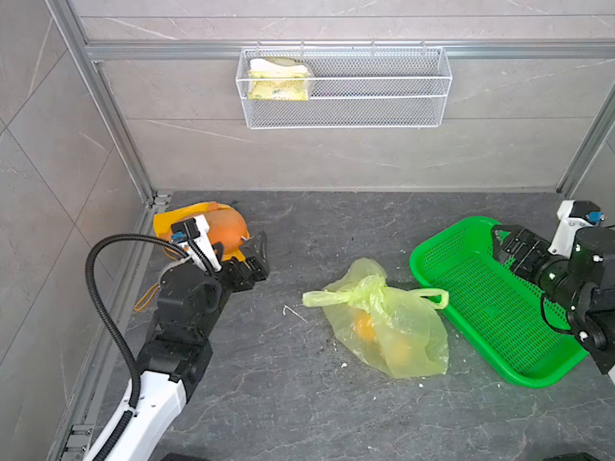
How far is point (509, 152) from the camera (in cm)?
116.7
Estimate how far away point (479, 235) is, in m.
1.044
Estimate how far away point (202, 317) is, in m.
0.626
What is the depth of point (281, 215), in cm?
117.8
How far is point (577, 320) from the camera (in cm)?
54.7
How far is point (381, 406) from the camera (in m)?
0.864
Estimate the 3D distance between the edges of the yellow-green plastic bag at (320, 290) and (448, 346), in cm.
28.5
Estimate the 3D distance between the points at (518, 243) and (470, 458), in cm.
42.3
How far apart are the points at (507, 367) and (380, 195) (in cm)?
58.2
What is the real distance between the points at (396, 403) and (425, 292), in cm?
23.0
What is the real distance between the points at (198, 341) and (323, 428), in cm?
36.8
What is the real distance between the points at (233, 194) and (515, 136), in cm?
77.3
